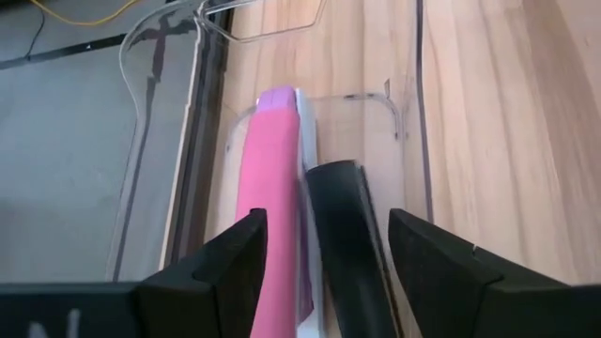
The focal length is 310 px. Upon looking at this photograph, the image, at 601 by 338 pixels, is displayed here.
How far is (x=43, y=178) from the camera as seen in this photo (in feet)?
5.375

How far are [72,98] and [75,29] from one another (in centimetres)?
55.1

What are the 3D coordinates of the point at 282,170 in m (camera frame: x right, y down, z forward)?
(-0.012, -0.001, 0.174)

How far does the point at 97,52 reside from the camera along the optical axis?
1.817 meters

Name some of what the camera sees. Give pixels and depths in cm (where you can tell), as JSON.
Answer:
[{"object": "pink stapler", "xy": [272, 207]}, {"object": "black stapler", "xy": [343, 234], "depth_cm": 15.7}]

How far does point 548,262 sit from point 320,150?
0.158 meters

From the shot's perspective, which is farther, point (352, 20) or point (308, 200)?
point (352, 20)

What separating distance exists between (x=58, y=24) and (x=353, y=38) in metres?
2.619

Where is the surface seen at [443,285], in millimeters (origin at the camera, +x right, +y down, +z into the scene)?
(34, 28, 73)

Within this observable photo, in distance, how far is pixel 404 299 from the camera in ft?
0.614

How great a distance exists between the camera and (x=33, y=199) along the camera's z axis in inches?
63.56

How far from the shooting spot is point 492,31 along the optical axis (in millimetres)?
222

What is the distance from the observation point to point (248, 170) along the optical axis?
175mm

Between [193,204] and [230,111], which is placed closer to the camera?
[193,204]

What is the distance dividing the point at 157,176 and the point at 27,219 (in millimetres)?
1894

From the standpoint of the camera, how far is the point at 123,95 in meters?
1.633

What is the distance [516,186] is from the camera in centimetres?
18.9

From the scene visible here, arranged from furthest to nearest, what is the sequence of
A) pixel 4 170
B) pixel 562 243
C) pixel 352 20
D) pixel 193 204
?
pixel 4 170, pixel 352 20, pixel 193 204, pixel 562 243
